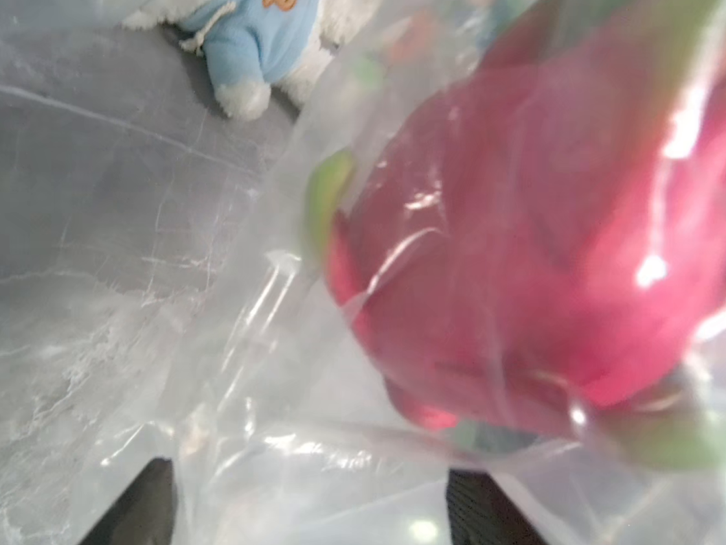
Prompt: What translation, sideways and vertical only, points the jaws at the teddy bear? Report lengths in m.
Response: 0.046 to the left, 0.076 up

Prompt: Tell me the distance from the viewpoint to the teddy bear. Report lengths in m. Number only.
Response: 0.364

